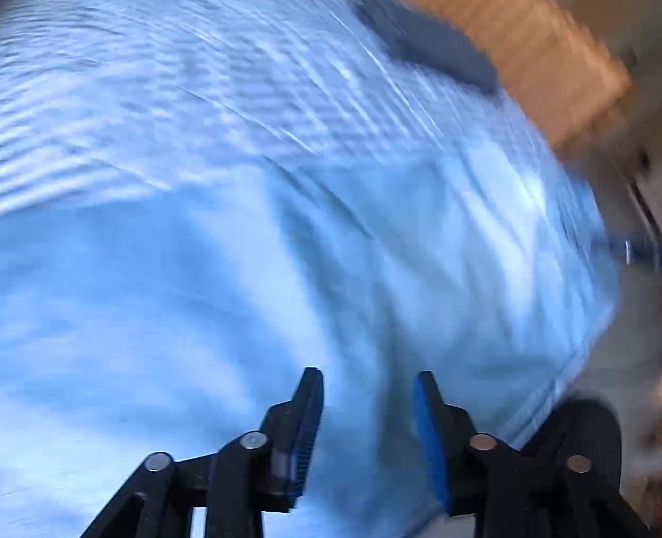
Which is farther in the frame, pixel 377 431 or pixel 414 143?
pixel 414 143

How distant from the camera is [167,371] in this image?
0.517 feet

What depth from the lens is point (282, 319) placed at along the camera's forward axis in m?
0.197

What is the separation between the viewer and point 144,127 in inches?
8.87

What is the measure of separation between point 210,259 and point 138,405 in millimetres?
97

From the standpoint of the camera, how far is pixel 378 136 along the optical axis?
1.040 ft

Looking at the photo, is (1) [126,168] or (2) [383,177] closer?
(1) [126,168]

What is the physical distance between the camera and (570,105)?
504 mm

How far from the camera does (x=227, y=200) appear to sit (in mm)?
220

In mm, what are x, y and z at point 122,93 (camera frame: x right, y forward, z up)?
(-201, 233, 167)

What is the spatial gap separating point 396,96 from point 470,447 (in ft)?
1.340

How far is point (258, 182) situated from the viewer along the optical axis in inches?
9.32

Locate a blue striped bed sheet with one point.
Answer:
[99,87]

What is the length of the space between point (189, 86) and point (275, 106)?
0.297ft

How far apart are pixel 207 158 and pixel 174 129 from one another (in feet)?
0.157

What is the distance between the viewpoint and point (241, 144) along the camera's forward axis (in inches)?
9.89

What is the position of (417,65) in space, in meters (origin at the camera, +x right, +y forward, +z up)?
(0.132, 0.452, 0.337)

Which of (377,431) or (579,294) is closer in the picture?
(377,431)
